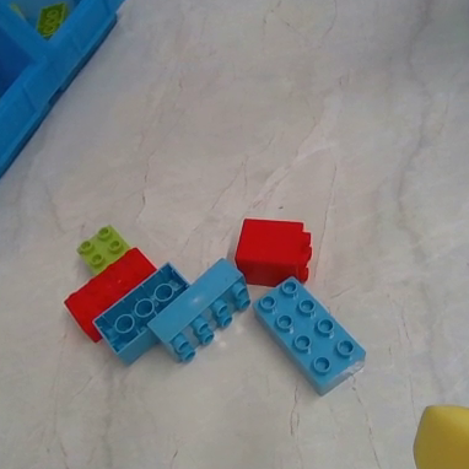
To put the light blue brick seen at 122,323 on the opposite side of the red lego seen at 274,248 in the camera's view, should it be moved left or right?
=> Right.
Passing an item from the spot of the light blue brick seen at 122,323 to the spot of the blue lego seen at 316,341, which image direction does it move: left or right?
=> Right.
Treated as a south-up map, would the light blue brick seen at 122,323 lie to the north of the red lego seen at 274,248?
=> Yes.
